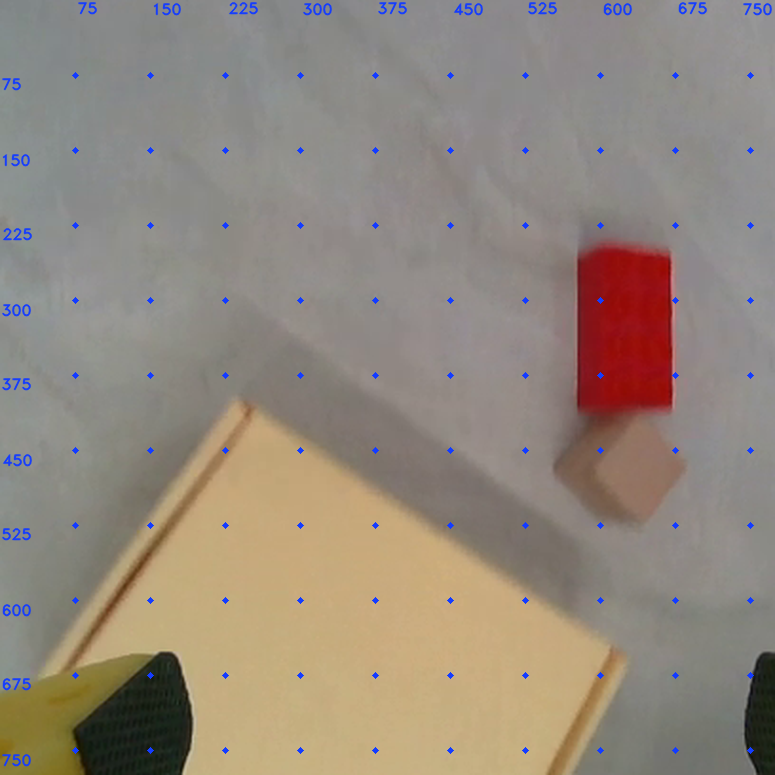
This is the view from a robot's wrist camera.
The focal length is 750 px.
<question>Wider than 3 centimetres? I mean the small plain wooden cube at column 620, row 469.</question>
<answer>Yes.</answer>
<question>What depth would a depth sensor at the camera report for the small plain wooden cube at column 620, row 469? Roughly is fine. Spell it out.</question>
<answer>Twenty-seven centimetres.</answer>
